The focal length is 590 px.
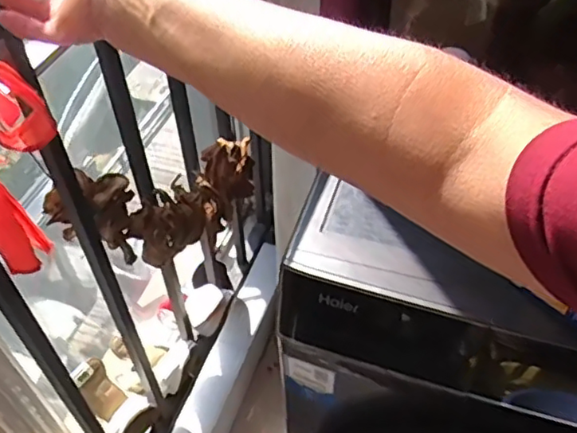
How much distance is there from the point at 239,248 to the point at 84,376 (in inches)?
18.01

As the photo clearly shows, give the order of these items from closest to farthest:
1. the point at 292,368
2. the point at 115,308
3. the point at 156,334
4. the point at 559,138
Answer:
1. the point at 559,138
2. the point at 292,368
3. the point at 115,308
4. the point at 156,334

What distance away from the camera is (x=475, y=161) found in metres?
0.25

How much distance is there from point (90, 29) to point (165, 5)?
61mm

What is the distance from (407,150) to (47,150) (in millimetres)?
454

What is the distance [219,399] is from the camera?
4.199 feet

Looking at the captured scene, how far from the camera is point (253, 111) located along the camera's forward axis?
314 millimetres

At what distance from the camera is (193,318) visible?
3.534 ft

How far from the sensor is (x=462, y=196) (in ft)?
0.83

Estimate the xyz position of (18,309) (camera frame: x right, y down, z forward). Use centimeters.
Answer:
(-28.5, 9.8, 61.8)

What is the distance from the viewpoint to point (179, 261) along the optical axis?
126.0cm

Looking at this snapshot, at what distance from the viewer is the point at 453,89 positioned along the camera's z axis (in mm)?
259

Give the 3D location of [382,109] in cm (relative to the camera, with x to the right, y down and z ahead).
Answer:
(4.3, -4.9, 26.9)

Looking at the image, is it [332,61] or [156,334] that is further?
[156,334]

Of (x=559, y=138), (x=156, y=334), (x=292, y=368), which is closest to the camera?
(x=559, y=138)

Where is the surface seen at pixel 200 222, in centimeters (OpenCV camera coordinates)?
(-12.3, 0.8, 81.8)

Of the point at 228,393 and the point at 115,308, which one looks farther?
the point at 228,393

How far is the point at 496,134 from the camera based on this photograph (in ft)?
0.81

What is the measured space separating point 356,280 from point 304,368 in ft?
0.53

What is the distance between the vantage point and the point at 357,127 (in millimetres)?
279

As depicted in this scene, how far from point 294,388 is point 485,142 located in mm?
551

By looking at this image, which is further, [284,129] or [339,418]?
[339,418]
